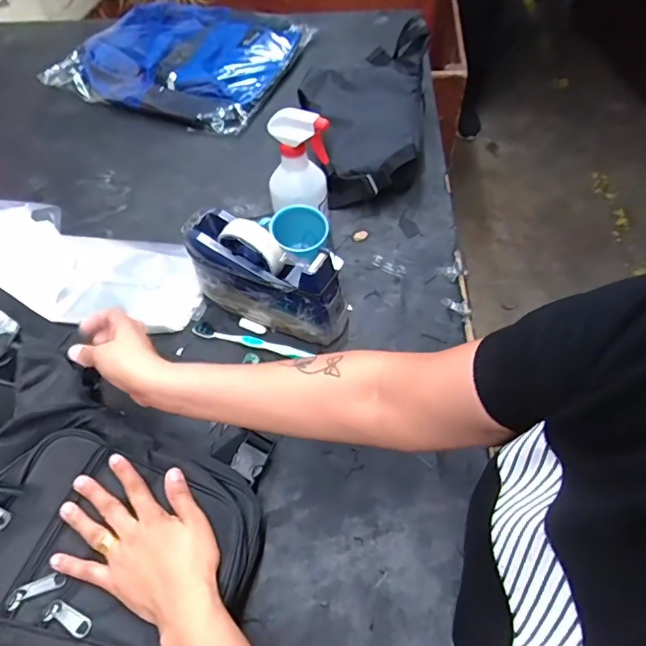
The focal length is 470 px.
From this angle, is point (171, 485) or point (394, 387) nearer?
point (394, 387)

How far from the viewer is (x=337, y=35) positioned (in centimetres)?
104.6

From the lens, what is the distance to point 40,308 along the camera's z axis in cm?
63.0

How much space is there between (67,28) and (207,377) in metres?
1.121

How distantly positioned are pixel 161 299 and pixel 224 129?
1.336ft

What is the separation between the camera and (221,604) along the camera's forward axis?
36.0 cm

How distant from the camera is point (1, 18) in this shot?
1266 mm

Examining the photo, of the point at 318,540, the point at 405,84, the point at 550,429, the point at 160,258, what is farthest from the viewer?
the point at 405,84

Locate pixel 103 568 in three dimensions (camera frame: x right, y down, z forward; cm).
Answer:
(-18.9, 21.1, 40.2)

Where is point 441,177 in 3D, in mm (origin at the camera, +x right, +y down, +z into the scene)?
(192, -235, 752)

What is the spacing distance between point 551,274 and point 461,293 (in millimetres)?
1235

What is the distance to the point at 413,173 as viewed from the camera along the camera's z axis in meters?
0.721

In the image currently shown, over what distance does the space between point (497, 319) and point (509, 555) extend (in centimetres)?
145.0

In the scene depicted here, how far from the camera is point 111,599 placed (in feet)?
1.296

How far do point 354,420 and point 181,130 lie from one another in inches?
27.91

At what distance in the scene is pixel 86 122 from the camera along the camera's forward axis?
893 millimetres

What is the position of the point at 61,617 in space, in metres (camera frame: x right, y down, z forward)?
(-0.211, 0.238, 0.376)

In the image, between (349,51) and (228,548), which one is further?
(349,51)

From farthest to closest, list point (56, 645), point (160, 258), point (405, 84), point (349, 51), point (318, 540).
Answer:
point (349, 51), point (405, 84), point (160, 258), point (318, 540), point (56, 645)

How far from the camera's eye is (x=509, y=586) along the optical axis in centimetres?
26.8

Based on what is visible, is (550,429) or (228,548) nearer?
(550,429)

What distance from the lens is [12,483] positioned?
41.7cm

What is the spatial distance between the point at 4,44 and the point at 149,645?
1257 mm
